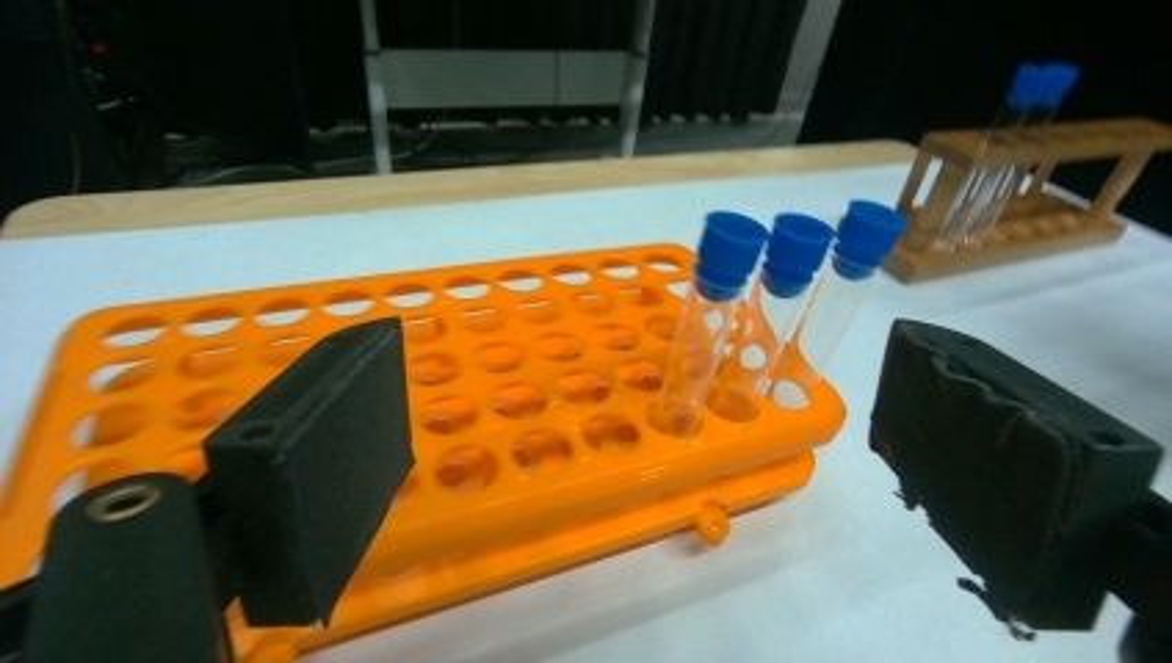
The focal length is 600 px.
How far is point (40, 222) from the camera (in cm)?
36.3
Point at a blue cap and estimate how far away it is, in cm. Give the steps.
Position in the image: (800, 241)
Edge pixels: (774, 295), (809, 217)
Apparent size = √((809 − 774)² + (295 − 217)²) = 85 px
Physical size ≈ 2.3 cm
Distance = focal length × physical size ÷ apparent size = 600 × 2.3 ÷ 85 = 16.2 cm
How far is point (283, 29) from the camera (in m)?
1.339
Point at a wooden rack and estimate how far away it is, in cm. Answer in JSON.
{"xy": [1048, 225], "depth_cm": 44.8}
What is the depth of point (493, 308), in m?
0.231
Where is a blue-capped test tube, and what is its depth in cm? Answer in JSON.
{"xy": [733, 236], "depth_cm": 14.7}
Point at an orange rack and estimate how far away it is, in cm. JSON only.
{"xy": [548, 484], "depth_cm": 16.7}
